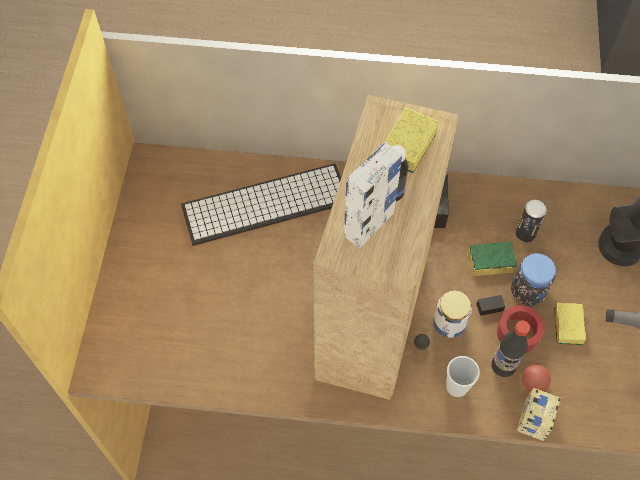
the jar located at <452, 313> camera range	2.06m
the spot at pixel <268, 189> camera range	2.35m
distance camera to the cup located at <462, 375>	2.08m
